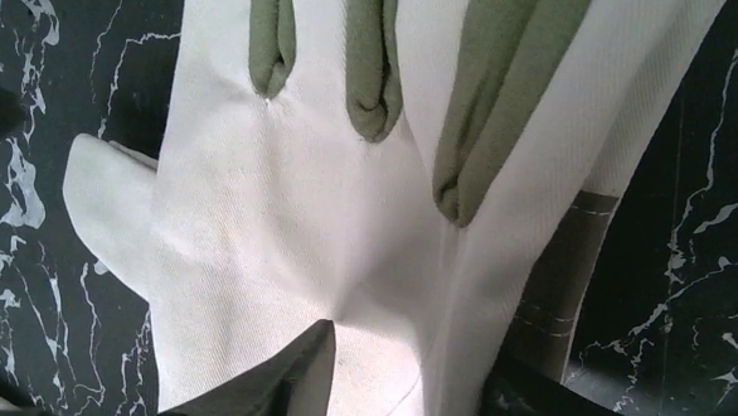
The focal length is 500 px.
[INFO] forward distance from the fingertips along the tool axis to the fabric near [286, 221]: 0.022 m
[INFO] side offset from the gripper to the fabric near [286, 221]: left by 0.032 m
